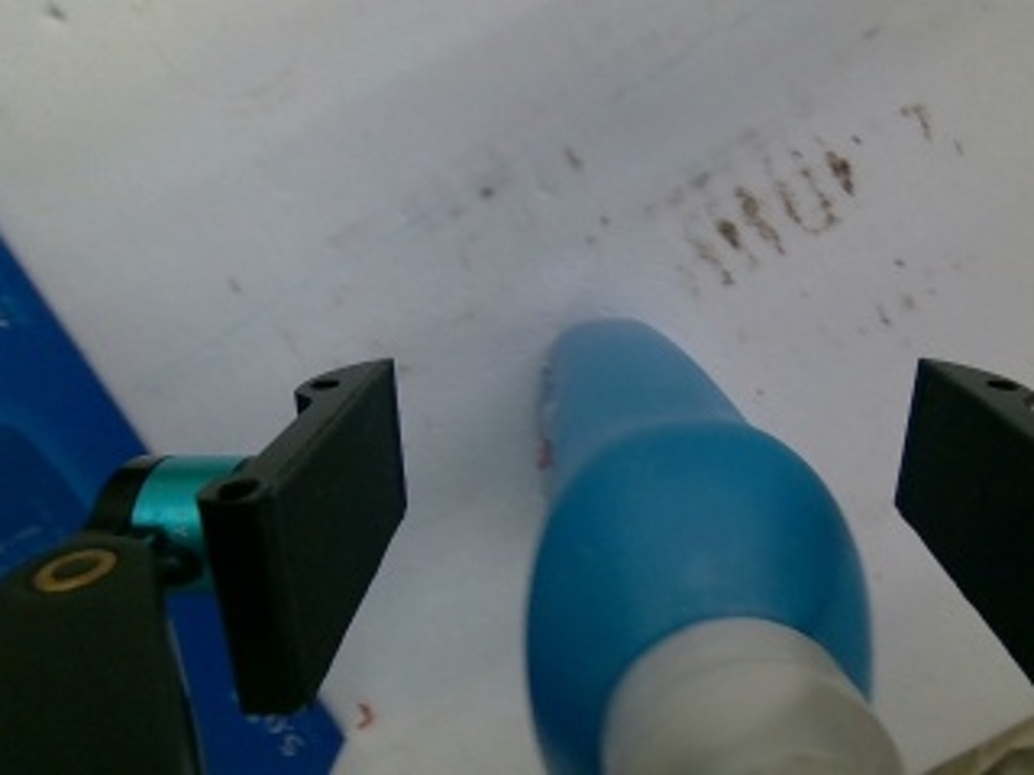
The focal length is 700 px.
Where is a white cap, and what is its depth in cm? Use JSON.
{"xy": [735, 702], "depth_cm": 7.3}
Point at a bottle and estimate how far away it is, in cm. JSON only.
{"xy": [699, 637], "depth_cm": 8.4}
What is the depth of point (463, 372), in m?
0.254
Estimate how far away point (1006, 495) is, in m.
0.086
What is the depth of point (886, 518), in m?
0.274
